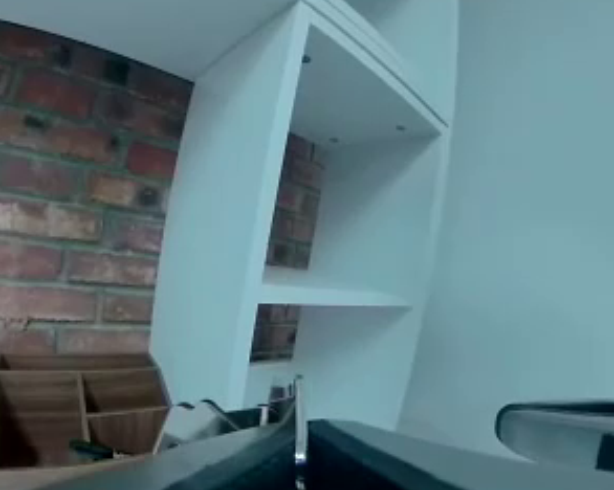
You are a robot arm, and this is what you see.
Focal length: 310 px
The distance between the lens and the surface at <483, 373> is 24.7 in.
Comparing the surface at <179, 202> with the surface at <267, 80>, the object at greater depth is the surface at <179, 202>.
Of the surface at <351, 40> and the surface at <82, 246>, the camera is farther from the surface at <82, 246>.
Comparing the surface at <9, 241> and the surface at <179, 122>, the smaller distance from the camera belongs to the surface at <9, 241>.
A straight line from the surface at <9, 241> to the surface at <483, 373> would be 35.6 in long.
